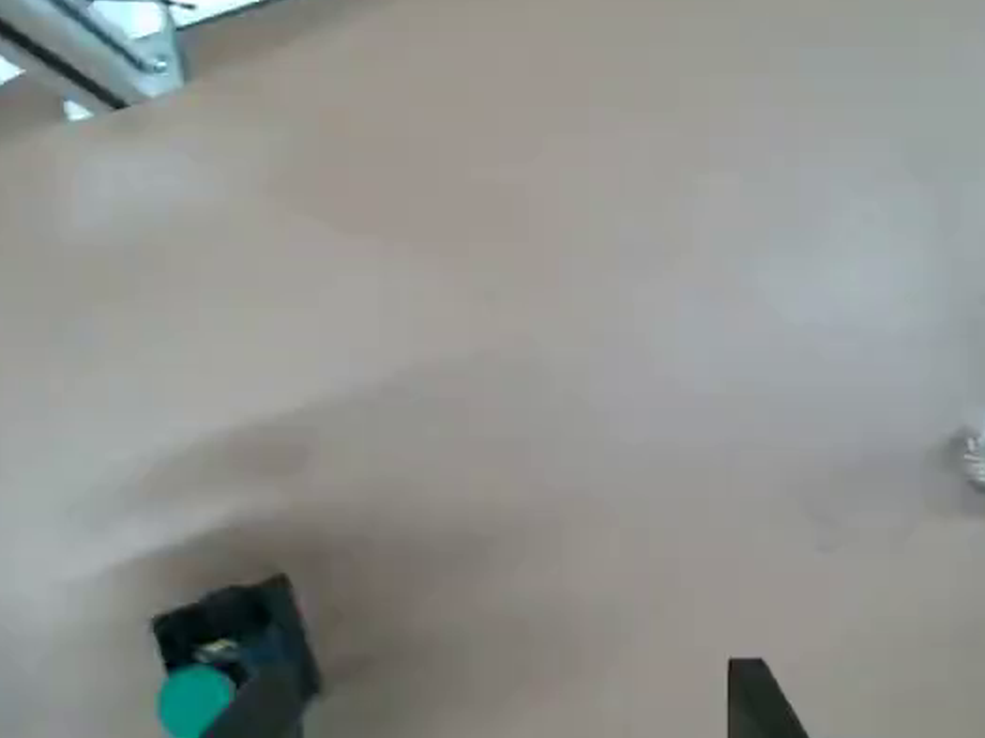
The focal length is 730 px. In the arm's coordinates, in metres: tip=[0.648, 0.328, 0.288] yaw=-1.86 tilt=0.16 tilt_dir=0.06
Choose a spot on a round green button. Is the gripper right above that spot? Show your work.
Round green button: pixel (197, 690)
Going straight down, the gripper lands at: (574, 517)
Offset right in the image ≈ -0.193 m
Offset up in the image ≈ -0.083 m
Image right, in the arm's axes = (cos(yaw), sin(yaw)) = (cos(-1.86), sin(-1.86)) = (-0.285, -0.958)
Image up, in the arm's axes = (-sin(yaw), cos(yaw)) = (0.958, -0.285)
Move = offset right × image right + offset up × image up = -0.193 × (-0.285, -0.958) + (-0.083) × (0.958, -0.285) = (-0.025, 0.209) m
Goal = tip + move = (0.648, 0.328) + (-0.025, 0.209) = (0.623, 0.537) m
Length of the move = √((-0.025)² + 0.209²) = 0.210 m
Lined up (within 0.02 m)? 0.210 ≥ 0.02, so no
